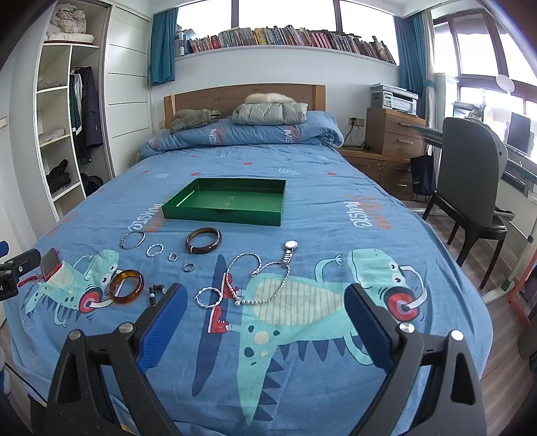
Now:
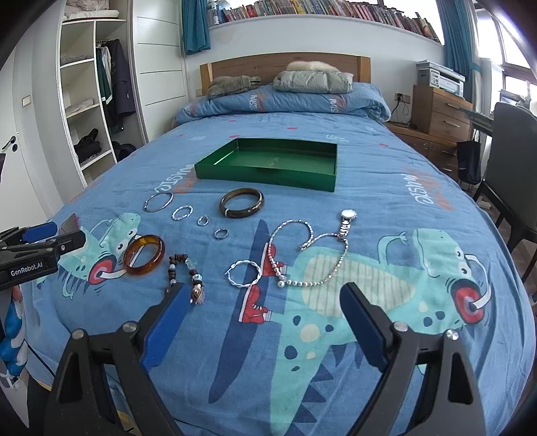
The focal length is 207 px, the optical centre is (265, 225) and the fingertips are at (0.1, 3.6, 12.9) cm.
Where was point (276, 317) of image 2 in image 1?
[236, 327]
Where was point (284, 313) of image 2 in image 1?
[241, 324]
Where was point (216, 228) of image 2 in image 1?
[184, 263]
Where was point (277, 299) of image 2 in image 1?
[235, 315]
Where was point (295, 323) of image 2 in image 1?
[250, 331]
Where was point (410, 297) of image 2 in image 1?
[342, 306]
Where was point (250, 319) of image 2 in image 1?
[216, 330]
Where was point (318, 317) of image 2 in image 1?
[267, 325]
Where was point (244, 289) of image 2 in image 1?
[210, 309]
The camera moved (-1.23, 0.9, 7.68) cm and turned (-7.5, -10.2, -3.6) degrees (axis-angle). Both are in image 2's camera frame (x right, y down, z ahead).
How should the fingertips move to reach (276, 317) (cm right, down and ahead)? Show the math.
Match in image 1: (236, 327)
Lens distortion: too large to triangulate
Estimated depth: about 19.4 cm
Right of the camera: about 1.1 cm
Down from the camera: about 9.3 cm
Offset = (right, down, depth) - fingertips = (1.1, 9.3, 19.4) - (0.1, 3.6, 12.9) = (1.0, 5.7, 6.5) cm
Would closing now pinch that exact spot? no
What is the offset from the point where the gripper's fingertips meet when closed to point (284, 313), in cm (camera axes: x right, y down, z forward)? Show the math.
Match in image 1: (241, 324)
Lens distortion: too large to triangulate
Estimated depth: about 19.8 cm
Right of the camera: about 2.0 cm
Down from the camera: about 9.0 cm
Offset = (right, down, depth) - fingertips = (2.0, 9.0, 19.8) - (0.1, 3.6, 12.9) = (1.9, 5.4, 6.9) cm
Would closing now pinch that exact spot? no
